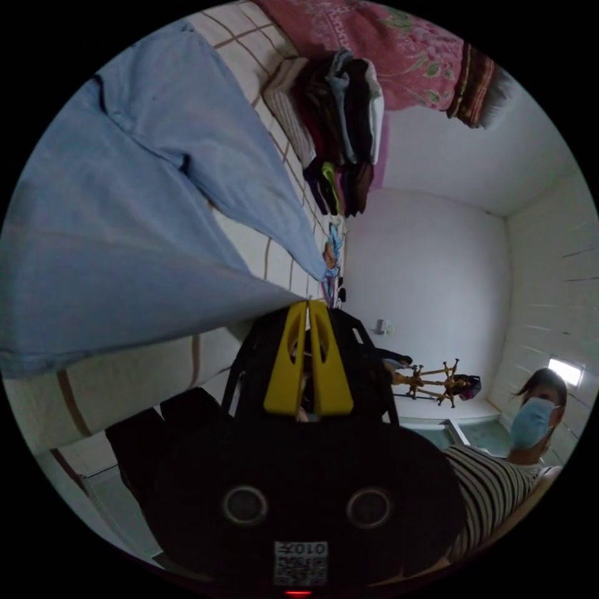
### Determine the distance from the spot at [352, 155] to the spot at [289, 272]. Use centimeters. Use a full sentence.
The 3D distance between the spot at [352, 155] and the spot at [289, 272] comes to 47.6 centimeters.

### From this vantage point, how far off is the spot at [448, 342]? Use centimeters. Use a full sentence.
From the viewpoint of this photo, the spot at [448, 342] is 167.8 centimeters away.

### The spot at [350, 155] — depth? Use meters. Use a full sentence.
The distance between the lens and the spot at [350, 155] is 0.447 meters.

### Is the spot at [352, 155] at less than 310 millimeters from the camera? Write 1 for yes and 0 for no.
0

